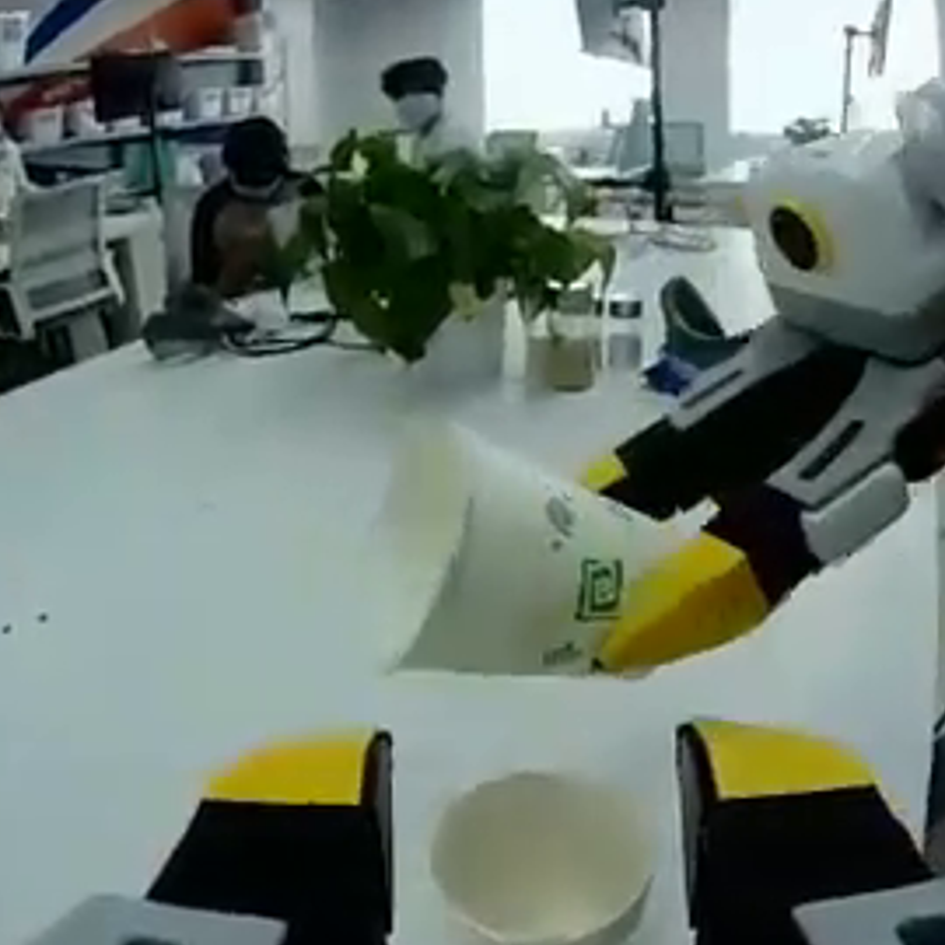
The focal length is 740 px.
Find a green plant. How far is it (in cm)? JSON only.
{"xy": [414, 243], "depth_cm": 76.8}
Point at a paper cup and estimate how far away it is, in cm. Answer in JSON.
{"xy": [505, 561], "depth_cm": 17.9}
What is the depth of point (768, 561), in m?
0.189
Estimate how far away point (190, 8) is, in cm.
537.4
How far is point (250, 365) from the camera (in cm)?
101.3
